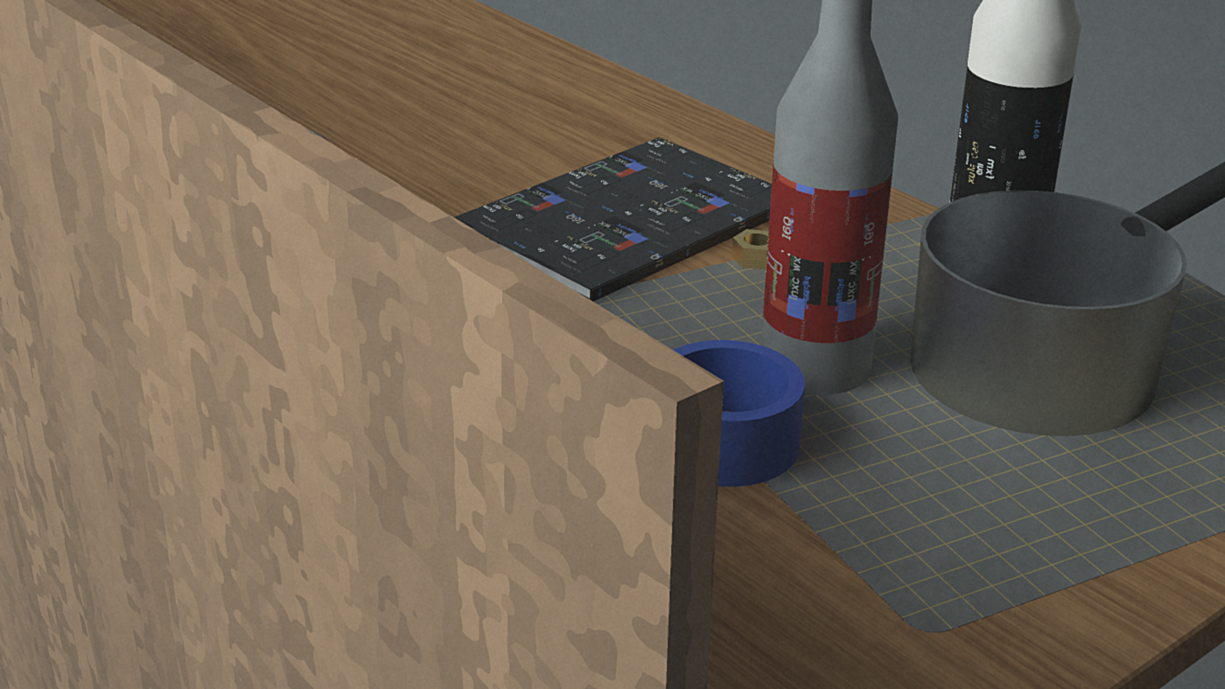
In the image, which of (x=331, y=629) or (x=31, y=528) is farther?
(x=31, y=528)

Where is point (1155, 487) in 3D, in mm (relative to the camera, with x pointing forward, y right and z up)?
(1017, 333, -88)

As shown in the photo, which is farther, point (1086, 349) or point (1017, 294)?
point (1017, 294)

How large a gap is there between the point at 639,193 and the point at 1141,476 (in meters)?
0.486

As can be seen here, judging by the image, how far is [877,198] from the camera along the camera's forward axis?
1041mm

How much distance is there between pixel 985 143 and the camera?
1211 millimetres

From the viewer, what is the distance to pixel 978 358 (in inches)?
41.63

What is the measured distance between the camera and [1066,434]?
41.89 inches

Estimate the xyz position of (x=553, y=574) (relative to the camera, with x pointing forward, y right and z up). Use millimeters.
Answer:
(612, -22, -85)

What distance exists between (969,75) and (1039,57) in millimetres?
58

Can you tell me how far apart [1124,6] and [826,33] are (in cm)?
292.8

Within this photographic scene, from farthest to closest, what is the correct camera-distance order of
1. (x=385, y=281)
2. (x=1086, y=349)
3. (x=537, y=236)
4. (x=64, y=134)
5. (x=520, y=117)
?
(x=520, y=117) → (x=537, y=236) → (x=1086, y=349) → (x=64, y=134) → (x=385, y=281)

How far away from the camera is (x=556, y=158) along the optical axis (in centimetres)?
142.8

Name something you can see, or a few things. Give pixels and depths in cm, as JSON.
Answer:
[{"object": "book", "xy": [625, 216], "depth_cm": 130.8}]

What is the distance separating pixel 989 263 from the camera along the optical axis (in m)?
1.182

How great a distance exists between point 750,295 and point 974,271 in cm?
16.2

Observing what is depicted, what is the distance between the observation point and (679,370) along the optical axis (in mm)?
532

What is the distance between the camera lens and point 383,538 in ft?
2.359
